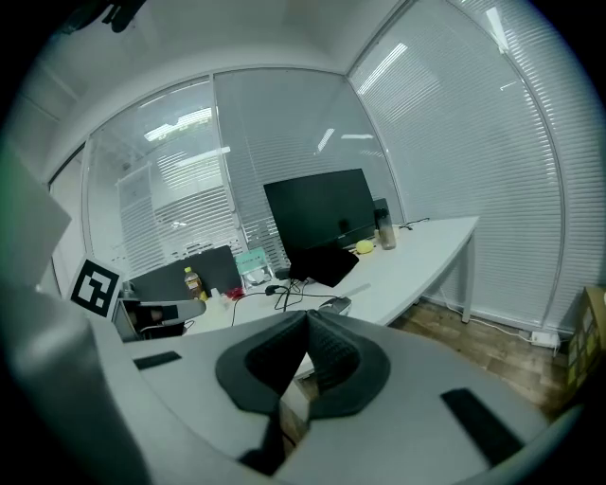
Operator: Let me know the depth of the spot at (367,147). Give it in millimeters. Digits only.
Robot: 1013
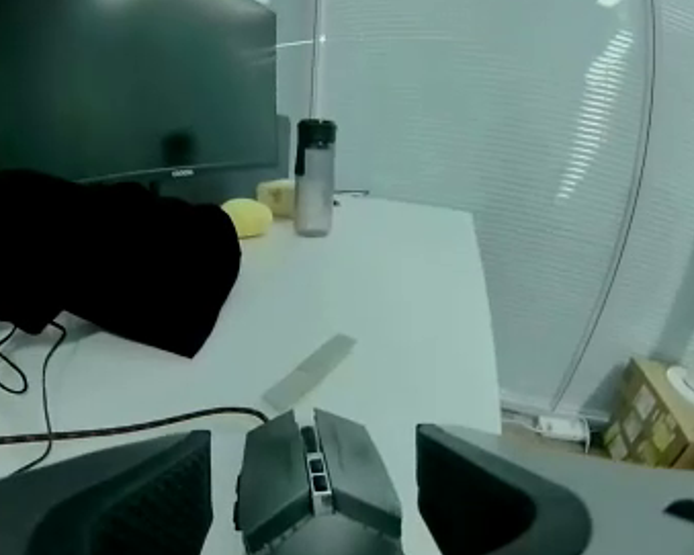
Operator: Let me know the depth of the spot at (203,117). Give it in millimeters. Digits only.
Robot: 449
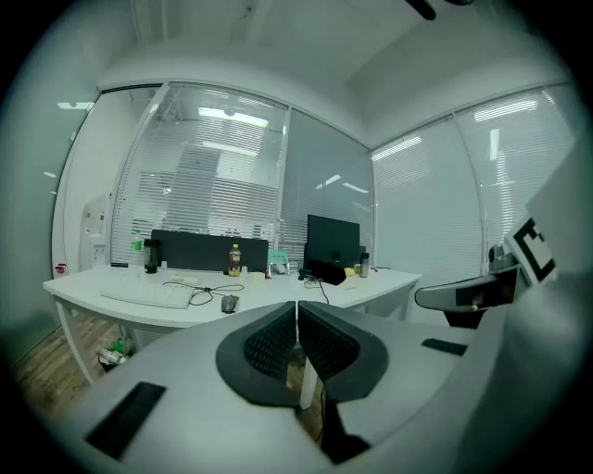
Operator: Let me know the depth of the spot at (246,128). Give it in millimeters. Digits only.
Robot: 988
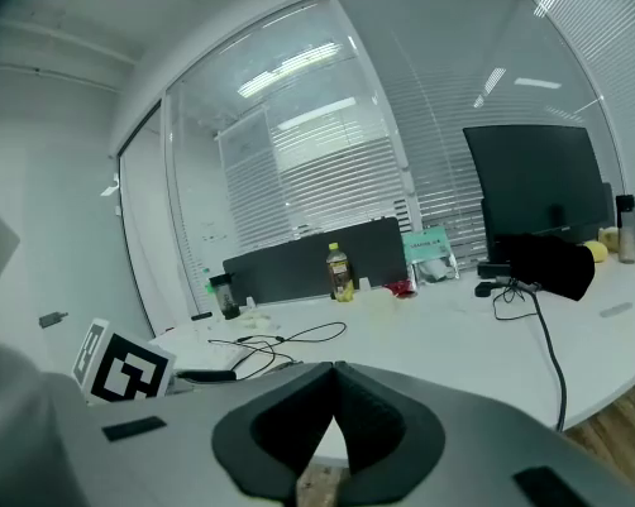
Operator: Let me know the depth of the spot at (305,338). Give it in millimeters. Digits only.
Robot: 444
